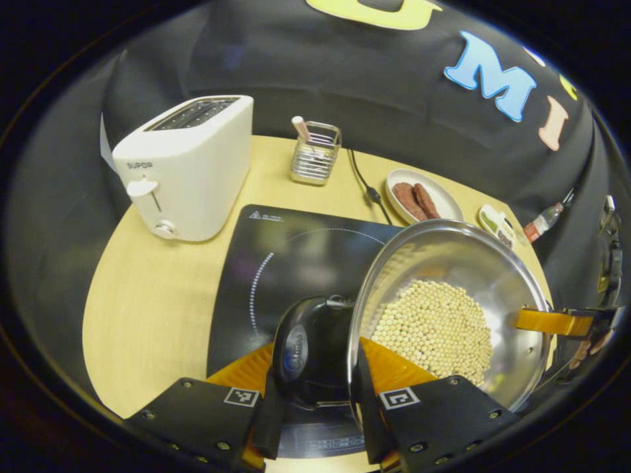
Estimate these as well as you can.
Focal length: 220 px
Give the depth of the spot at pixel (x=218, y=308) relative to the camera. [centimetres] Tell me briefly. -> The spot at pixel (x=218, y=308) is at a depth of 18.6 centimeters.
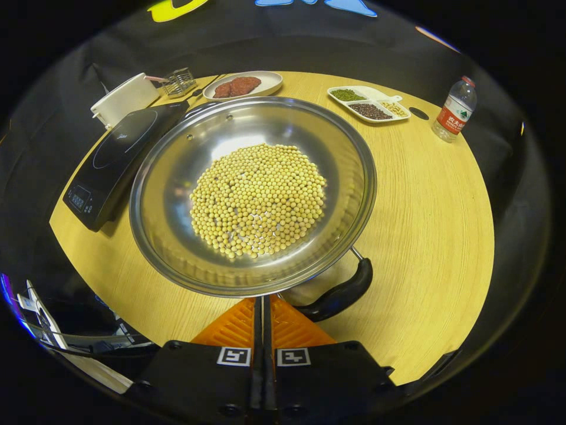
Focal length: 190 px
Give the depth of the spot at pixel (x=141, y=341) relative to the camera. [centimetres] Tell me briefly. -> The spot at pixel (x=141, y=341) is at a depth of 49.4 centimeters.
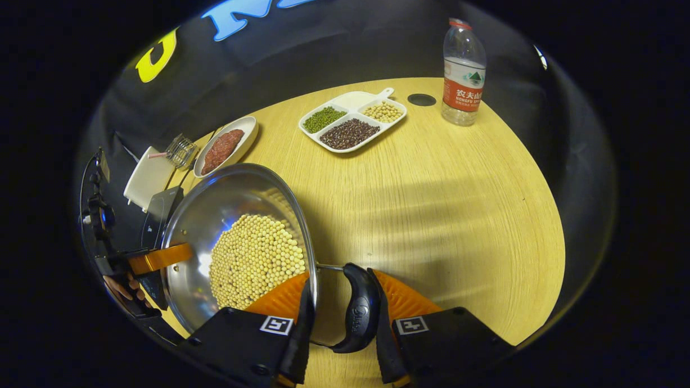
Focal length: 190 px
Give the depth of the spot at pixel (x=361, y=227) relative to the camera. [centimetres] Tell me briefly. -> The spot at pixel (x=361, y=227) is at a depth of 19.0 centimeters.
